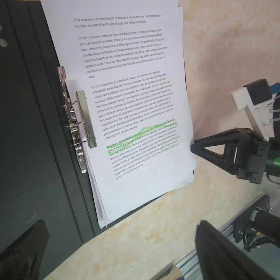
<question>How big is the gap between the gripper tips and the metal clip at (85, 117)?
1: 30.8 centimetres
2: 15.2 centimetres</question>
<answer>2: 15.2 centimetres</answer>
